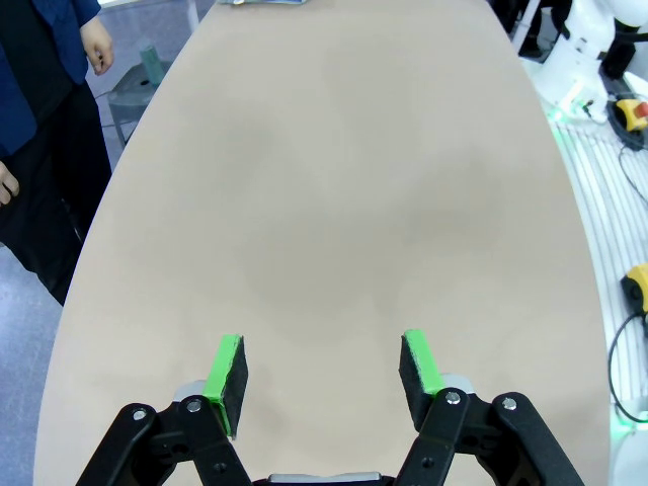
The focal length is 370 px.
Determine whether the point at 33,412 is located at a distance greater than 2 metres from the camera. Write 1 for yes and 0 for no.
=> 0
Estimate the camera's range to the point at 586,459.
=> 0.262 metres
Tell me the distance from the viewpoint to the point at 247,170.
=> 0.405 metres
